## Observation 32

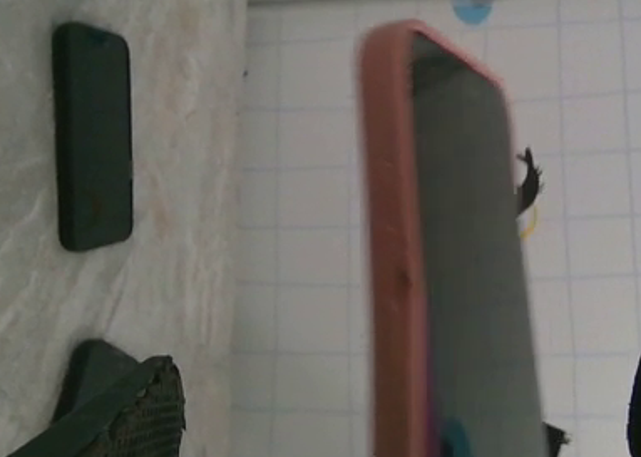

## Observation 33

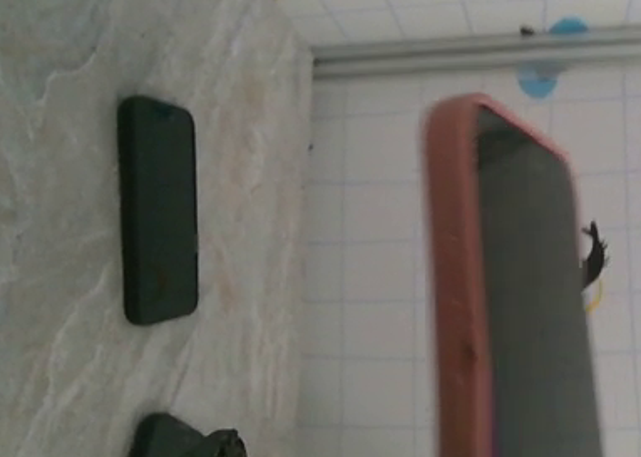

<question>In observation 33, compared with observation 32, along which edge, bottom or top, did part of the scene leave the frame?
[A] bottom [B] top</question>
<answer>A</answer>
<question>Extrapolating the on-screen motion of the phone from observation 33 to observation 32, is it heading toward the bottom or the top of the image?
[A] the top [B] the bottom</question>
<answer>A</answer>
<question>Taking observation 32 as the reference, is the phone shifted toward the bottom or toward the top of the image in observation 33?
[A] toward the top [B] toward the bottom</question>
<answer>B</answer>
